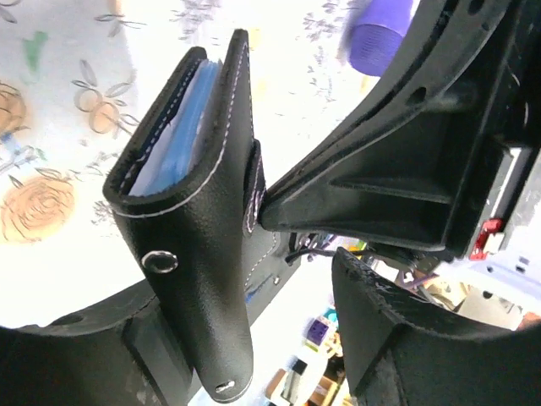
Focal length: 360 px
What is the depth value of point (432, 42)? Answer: around 0.137 meters
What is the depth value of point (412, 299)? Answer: around 0.090 meters
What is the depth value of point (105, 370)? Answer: around 0.059 meters
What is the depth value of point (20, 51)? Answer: around 0.111 meters
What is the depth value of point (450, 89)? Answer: around 0.126 meters
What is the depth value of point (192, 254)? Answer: around 0.073 meters
